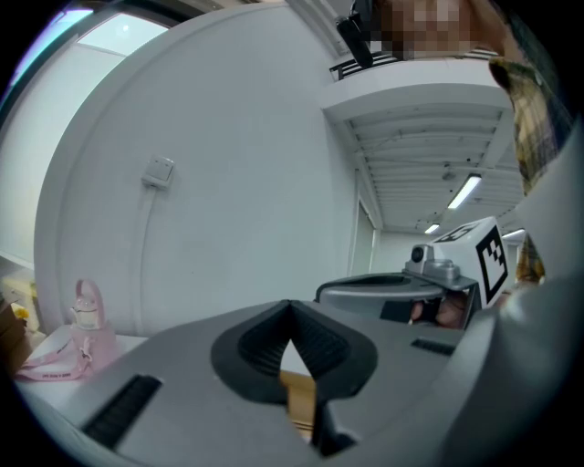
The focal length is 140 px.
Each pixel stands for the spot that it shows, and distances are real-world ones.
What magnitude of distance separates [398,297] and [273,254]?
64.7 centimetres

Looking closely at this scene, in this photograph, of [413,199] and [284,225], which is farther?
[413,199]

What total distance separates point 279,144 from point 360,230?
3040 mm

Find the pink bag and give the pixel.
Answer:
(78, 333)

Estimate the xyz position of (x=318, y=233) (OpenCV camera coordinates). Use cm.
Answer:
(20.9, 0.6, 105.9)

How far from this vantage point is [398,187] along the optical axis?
2.270 metres

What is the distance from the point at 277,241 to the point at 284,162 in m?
0.443

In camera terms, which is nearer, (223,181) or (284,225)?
(223,181)

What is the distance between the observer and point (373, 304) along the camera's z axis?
86 mm

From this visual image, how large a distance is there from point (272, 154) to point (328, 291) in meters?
0.724

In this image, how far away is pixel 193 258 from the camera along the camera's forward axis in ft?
1.352

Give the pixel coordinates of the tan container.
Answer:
(298,398)

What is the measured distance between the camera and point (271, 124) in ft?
2.072

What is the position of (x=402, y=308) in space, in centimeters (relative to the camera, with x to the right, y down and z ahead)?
(8.1, 5.5, 7.5)

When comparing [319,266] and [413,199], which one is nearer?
[319,266]

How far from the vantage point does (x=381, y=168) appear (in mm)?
1945

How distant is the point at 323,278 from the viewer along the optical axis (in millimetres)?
1178

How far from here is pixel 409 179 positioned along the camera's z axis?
6.270ft

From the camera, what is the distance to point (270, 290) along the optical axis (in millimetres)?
689
